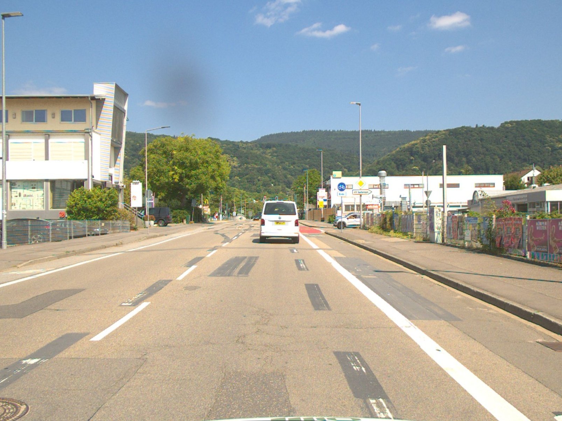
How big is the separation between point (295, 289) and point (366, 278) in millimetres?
2744

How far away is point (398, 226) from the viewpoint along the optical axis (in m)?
31.4

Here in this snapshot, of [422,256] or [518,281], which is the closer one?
[518,281]

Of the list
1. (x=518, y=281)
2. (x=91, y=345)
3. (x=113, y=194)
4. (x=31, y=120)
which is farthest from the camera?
(x=31, y=120)

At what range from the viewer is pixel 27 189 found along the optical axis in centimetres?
4998

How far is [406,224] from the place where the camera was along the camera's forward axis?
29.4 meters

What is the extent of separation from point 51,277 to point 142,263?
3103 mm

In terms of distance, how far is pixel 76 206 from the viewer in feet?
157

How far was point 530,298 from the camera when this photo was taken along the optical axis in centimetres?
961

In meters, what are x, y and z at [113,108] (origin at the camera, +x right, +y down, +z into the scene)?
(-15.65, -9.08, 53.21)

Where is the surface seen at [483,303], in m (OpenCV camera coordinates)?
(3.56, 1.56, 9.96)

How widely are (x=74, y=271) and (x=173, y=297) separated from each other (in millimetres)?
6329

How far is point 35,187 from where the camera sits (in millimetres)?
49999

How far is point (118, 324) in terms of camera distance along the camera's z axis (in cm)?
780

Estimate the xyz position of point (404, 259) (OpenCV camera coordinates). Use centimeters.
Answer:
(370, 141, 1704)

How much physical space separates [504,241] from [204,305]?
11.2m

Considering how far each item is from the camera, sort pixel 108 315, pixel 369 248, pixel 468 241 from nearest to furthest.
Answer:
pixel 108 315 → pixel 468 241 → pixel 369 248

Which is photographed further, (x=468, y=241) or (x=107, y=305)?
(x=468, y=241)

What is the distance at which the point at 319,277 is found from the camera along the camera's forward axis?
13.5 metres

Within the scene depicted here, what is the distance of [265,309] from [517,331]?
376 centimetres

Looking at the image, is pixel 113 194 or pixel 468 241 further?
pixel 113 194

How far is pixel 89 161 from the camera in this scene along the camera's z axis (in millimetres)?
49695

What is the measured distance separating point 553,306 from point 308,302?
3.87 meters
